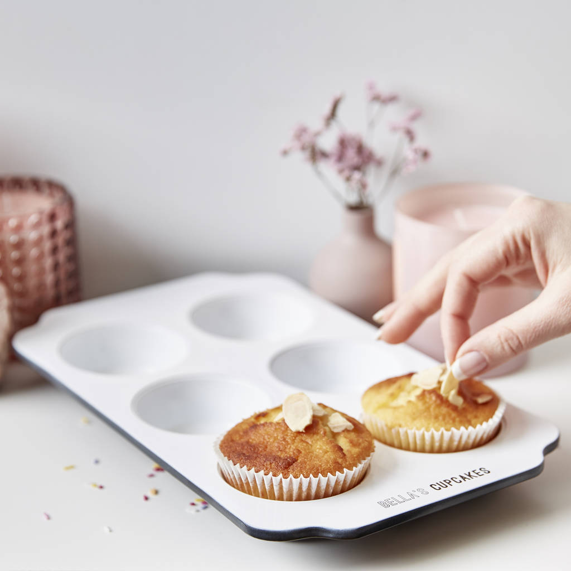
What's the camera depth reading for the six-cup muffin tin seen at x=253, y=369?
Approximately 663 mm

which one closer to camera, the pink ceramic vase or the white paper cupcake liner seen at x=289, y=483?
The white paper cupcake liner

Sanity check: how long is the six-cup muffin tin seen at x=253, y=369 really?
Approximately 280 mm

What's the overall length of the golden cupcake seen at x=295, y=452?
Approximately 68 mm

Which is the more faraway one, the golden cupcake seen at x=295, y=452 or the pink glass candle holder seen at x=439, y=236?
The pink glass candle holder

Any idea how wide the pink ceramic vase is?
Approximately 62 mm

